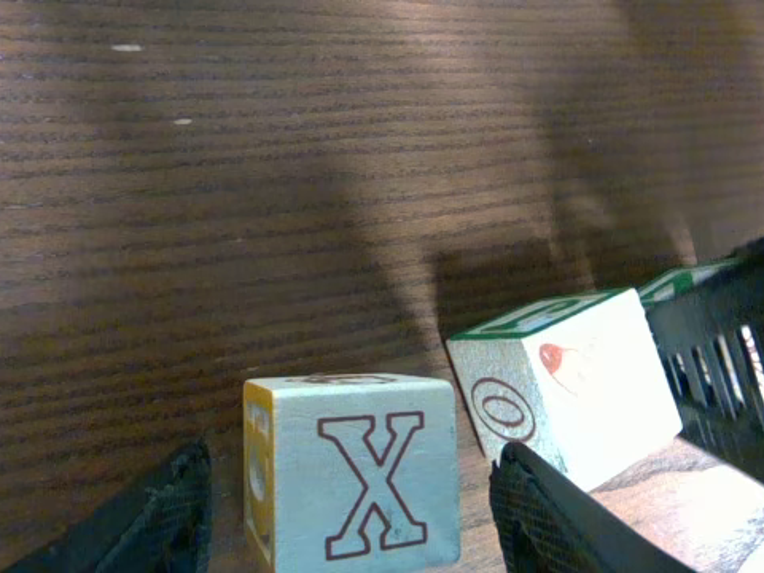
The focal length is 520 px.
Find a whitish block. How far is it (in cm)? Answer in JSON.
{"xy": [565, 390], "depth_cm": 9.4}
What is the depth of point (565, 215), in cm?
13.7
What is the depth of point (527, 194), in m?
0.13
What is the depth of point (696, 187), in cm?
15.6
